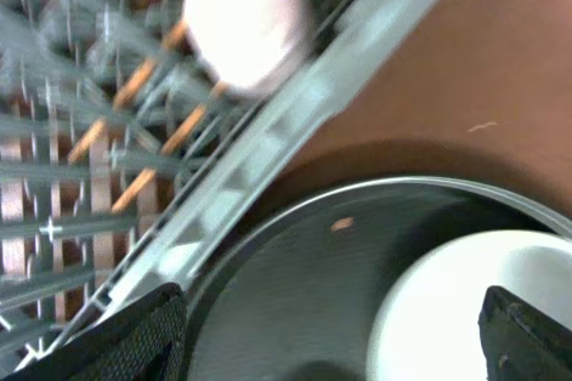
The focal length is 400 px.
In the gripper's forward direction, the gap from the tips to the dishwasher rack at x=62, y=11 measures 25 centimetres.
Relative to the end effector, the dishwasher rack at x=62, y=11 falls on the left.
